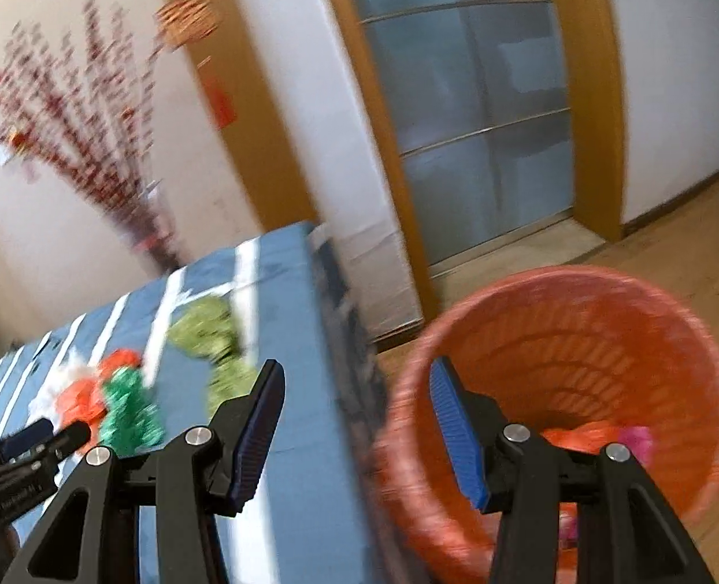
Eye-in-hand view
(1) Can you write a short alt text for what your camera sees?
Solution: Black gripper jaws with blue pads reach over a striped blue tablecloth holding crumpled colourful items, beside a plastic basket on a wooden floor.
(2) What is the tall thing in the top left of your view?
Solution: It is a vase of branches covered in small red berries or buds.
(3) What's the z-distance of the orange basket at (579,363) from the camera?
Solution: 34.1 cm
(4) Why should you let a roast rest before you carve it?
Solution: Resting lets the juices settle back through the meat, so less of them run out when it is cut.
(5) The bags at (128,409) or the surface at (133,84): which one is nearer the camera?
Solution: the bags at (128,409)
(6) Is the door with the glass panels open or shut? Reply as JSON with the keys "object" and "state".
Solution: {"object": "door with glass panels", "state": "shut"}
